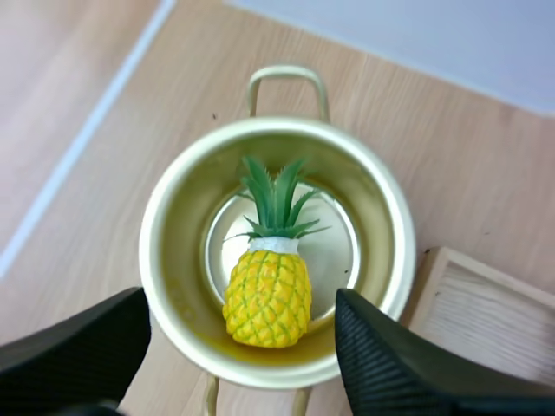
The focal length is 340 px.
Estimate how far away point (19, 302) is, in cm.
29.5
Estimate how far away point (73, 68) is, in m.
0.362
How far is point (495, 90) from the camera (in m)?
0.315
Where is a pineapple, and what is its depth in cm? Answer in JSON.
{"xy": [269, 294], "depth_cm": 21.1}
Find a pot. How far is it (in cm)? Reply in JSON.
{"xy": [199, 266], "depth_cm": 26.5}
